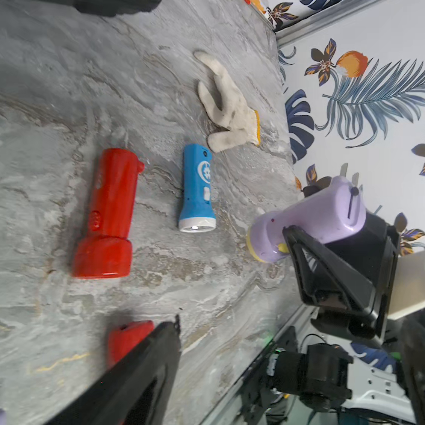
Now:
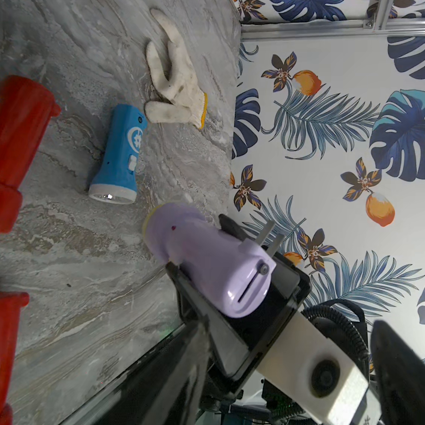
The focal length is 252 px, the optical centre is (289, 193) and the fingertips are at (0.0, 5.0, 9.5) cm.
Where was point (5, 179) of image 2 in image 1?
[118, 232]
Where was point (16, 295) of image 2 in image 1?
[144, 323]
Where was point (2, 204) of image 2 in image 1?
[120, 253]
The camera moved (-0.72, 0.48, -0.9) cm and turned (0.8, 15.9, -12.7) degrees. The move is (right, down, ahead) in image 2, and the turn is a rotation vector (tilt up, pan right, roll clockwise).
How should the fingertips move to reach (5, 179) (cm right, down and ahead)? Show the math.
Match in image 1: (118, 232)
Lens distortion: small
Without the rotation = (118, 232) rotated by (-0.8, -15.9, 12.7) degrees = (-19, 188)
Parallax in x = -19 − 5 = -24 px
Pixels from centre = -19 − 289 = -308 px
Depth = (focal length × move right − pixels from centre × move ahead) ÷ parallax = (252 × (-0.72) − (-308) × (-0.9)) ÷ (-24) = (-181.44 − 277.2) ÷ (-24) = -458.64 ÷ (-24) = 19.1 cm
Right of the camera = (x − centre x) × depth ÷ focal length = (5 − 289) × 19.1 ÷ 252 = -21.5 cm
Down from the camera = (y − centre y) × depth ÷ focal length = (179 − 193) × 19.1 ÷ 252 = -1.1 cm
From the fingertips = (right, down, depth) − fingertips = (-21.5, -1.1, 19.1) − (0.0, 5.0, 9.5) = (-21.5, -6.1, 9.6) cm
Between the fingers? no
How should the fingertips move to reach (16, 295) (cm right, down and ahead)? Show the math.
Match in image 1: (144, 323)
Lens distortion: small, but non-square pixels can throw off triangulation
Estimated depth ≈ 21.5 cm
Right of the camera ≈ -23.4 cm
Down from the camera ≈ 8.2 cm
From the fingertips = (right, down, depth) − fingertips = (-23.4, 8.2, 21.5) − (0.0, 5.0, 9.5) = (-23.4, 3.2, 12.0) cm
Between the fingers? no
